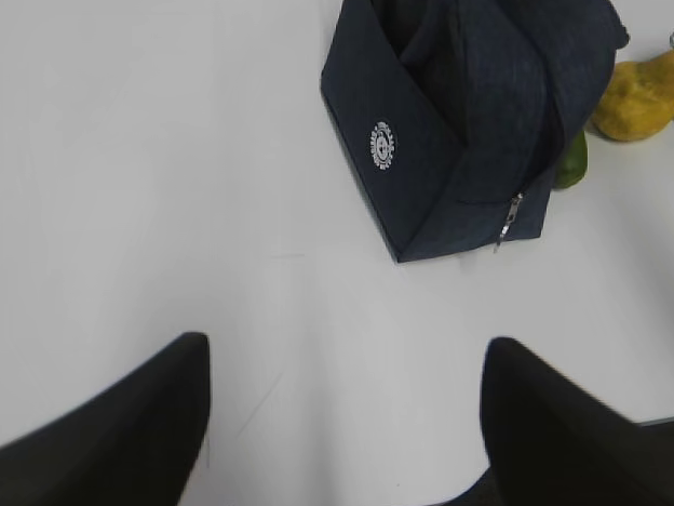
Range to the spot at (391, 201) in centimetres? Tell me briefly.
24.6 cm or so.
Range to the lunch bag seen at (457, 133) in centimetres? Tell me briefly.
19.8 cm or so.
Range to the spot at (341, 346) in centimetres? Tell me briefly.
23.5 cm or so.
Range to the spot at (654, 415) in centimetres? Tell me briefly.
22.7 cm or so.
